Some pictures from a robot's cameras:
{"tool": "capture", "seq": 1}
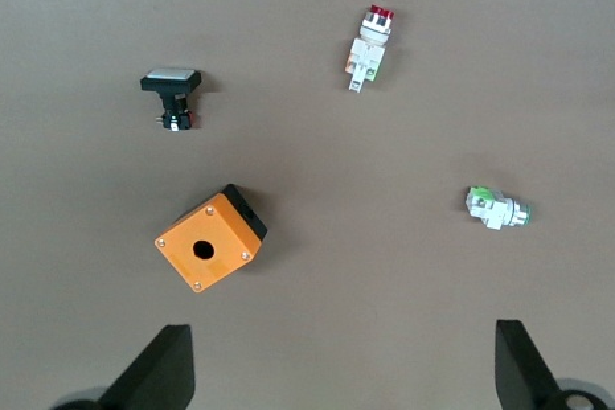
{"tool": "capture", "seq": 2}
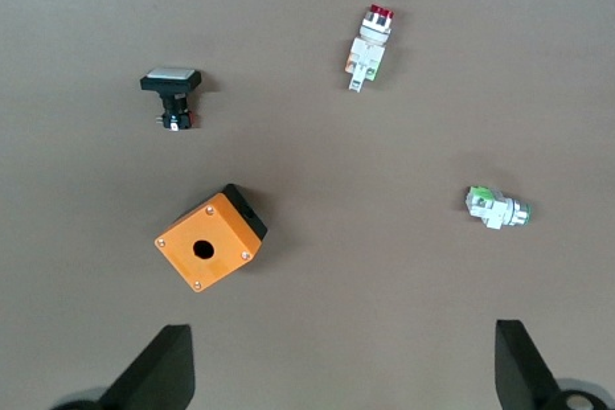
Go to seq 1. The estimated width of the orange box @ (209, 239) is 0.095 meters.
